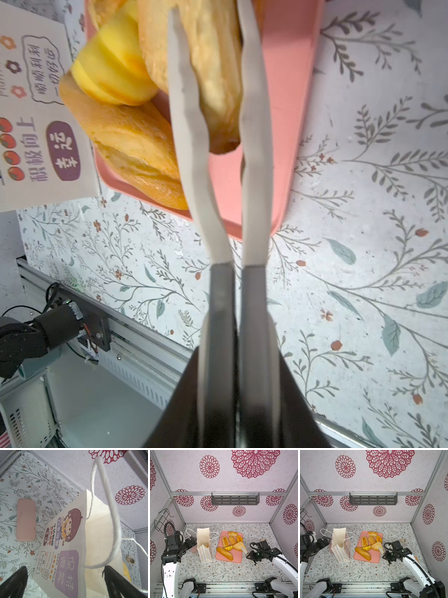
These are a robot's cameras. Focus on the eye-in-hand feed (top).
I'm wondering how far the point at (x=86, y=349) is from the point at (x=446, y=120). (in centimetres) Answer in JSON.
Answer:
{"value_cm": 65.0}
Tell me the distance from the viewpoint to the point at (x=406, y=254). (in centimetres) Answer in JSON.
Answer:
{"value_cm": 16.3}
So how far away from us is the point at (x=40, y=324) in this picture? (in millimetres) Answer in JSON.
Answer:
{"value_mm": 438}
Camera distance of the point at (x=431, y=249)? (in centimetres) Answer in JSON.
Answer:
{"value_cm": 15.4}
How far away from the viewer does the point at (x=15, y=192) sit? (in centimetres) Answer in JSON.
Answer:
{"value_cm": 29.5}
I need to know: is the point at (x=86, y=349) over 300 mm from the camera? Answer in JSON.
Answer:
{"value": true}
